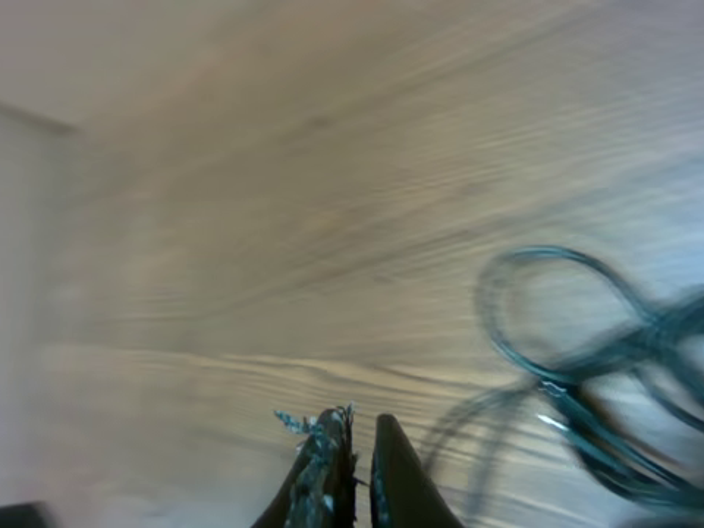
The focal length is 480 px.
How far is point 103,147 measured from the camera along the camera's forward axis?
0.761 metres

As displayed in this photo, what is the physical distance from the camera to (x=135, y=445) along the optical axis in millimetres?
567

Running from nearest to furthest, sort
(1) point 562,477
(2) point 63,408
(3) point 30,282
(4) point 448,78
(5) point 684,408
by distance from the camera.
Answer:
(5) point 684,408
(1) point 562,477
(4) point 448,78
(2) point 63,408
(3) point 30,282

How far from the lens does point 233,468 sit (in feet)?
1.444

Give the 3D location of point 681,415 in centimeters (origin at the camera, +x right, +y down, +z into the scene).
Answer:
(15.8, 7.3, 22.0)

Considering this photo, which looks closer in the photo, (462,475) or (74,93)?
(462,475)

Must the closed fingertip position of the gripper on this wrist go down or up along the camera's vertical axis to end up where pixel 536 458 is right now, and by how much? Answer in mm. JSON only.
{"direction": "down", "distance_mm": 75}

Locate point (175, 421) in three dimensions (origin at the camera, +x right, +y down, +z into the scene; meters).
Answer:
(-0.188, 0.168, 0.515)

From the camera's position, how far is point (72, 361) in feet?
2.384

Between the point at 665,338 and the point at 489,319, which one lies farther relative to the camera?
the point at 489,319

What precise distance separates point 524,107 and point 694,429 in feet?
0.654

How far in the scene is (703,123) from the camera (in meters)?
0.229

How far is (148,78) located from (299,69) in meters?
0.338

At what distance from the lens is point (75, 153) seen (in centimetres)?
84.7

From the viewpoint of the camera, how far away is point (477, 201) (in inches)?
12.11

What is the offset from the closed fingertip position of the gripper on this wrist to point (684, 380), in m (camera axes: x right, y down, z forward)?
(0.156, 0.022, 0.126)

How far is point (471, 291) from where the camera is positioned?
0.303 m

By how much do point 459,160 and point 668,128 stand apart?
0.122 metres

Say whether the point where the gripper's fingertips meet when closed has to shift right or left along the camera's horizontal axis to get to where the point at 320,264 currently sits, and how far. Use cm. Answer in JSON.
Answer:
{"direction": "left", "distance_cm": 2.9}

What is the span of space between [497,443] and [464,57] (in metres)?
0.256

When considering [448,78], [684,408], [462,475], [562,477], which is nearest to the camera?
[684,408]

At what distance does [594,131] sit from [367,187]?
0.168 m

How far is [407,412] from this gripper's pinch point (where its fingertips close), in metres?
0.241

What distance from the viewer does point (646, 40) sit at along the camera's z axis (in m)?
0.251

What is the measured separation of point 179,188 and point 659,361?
51.6 centimetres

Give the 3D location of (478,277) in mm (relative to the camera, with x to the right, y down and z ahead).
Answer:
(81, 9, 301)

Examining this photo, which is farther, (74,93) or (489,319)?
(74,93)
